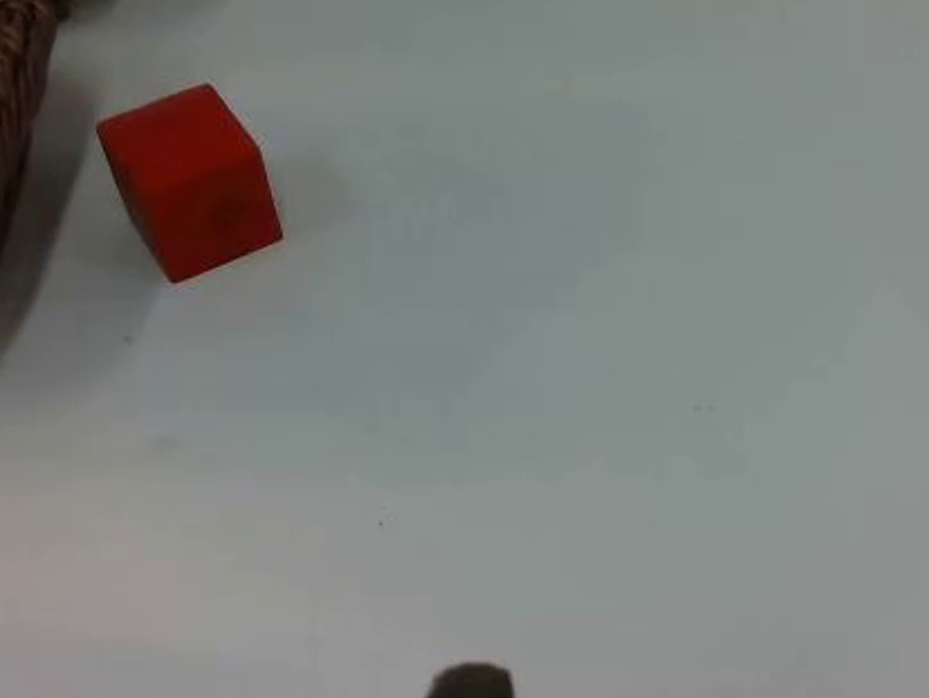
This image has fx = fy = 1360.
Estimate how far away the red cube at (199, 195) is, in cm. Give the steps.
True size ≈ 6.6 cm
Endpoints: (161, 100), (225, 260)
Size in pixels = sqrt((225 - 161)^2 + (260 - 100)^2) = 172 px
Depth = focal length * true size / size in pixels = 1360 * 6.6 / 172 = 52.2 cm
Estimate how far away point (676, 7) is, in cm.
65.6
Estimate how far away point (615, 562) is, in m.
0.458
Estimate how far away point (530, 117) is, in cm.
60.7
